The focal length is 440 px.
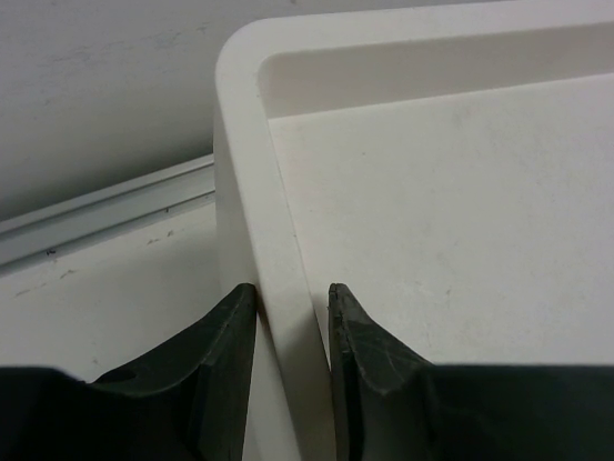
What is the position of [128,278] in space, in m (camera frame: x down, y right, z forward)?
(0.042, -0.155, 0.375)

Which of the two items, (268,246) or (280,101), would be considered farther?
(280,101)

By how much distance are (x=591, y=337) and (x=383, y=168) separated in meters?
0.10

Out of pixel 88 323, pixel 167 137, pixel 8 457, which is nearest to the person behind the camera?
pixel 8 457

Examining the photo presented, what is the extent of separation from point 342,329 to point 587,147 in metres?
0.16

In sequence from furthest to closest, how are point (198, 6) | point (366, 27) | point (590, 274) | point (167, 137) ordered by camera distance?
1. point (167, 137)
2. point (198, 6)
3. point (590, 274)
4. point (366, 27)

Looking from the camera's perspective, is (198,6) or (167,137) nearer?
(198,6)

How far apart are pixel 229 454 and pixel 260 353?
49 millimetres

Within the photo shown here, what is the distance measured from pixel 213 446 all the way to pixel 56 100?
12.98 inches

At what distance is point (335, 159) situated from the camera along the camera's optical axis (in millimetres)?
176

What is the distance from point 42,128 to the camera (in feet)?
1.12

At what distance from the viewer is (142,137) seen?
15.64 inches

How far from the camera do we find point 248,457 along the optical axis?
337 millimetres

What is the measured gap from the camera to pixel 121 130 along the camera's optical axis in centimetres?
37.9

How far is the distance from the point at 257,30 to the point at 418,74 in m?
0.07

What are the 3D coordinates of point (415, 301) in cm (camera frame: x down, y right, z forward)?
(2.7, 4.1, 16.2)

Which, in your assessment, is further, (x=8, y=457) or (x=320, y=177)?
(x=320, y=177)

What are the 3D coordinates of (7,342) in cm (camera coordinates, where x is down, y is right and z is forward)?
(9.0, -24.0, 34.1)

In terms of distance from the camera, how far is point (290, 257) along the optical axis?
0.13m

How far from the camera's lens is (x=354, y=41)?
0.15m

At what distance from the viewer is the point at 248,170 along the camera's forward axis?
0.434 ft

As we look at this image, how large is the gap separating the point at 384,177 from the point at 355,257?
0.04 metres

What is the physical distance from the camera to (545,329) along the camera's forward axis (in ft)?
0.54
